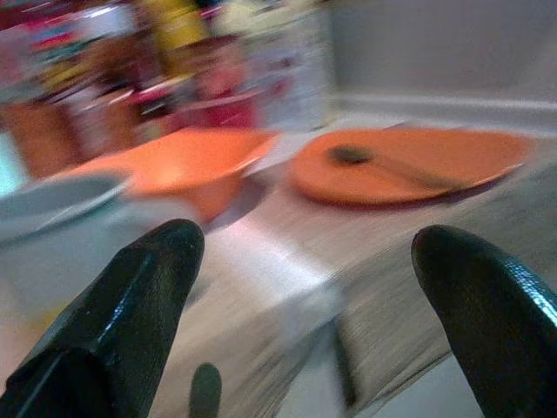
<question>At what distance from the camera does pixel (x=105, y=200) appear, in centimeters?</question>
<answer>17.0</answer>
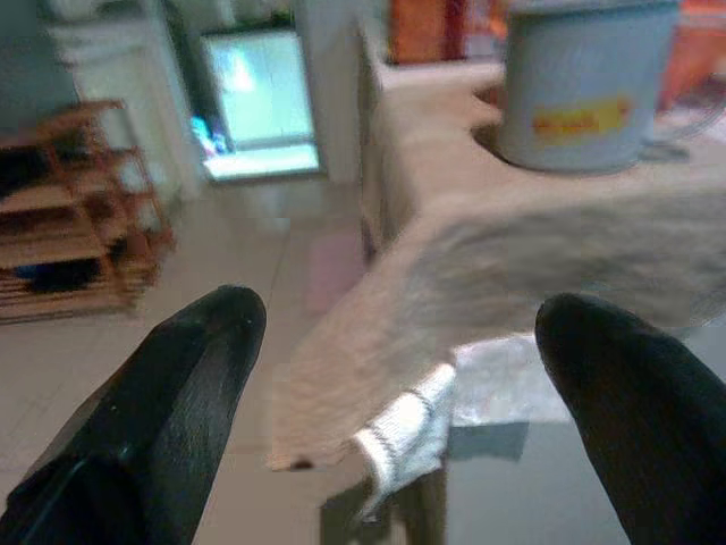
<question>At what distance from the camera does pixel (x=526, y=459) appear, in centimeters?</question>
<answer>38.2</answer>
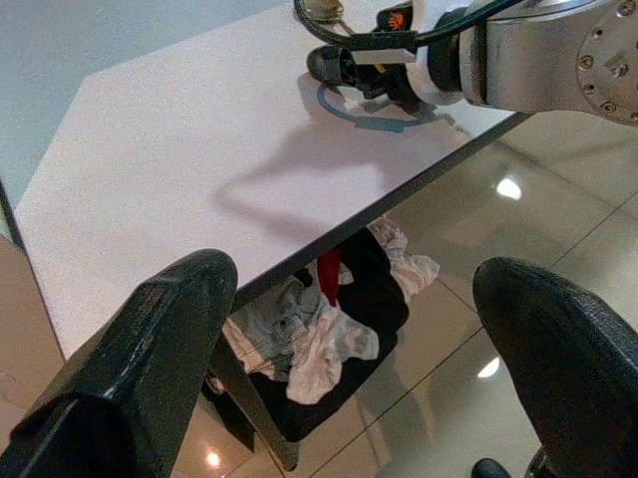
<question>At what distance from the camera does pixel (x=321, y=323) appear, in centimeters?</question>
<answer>73.9</answer>
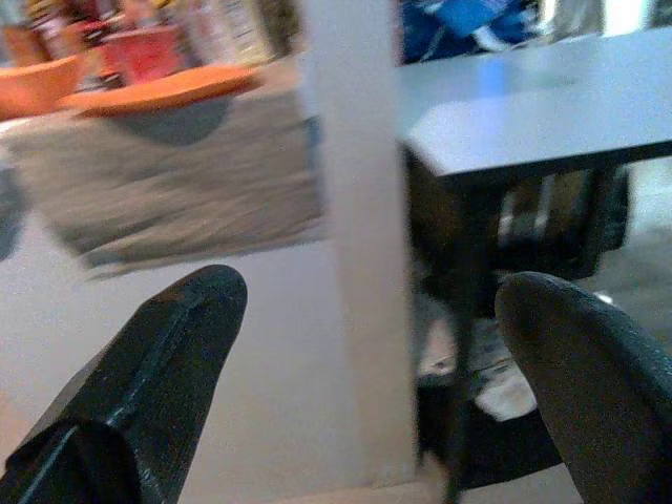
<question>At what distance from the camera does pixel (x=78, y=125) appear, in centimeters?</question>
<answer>45.5</answer>
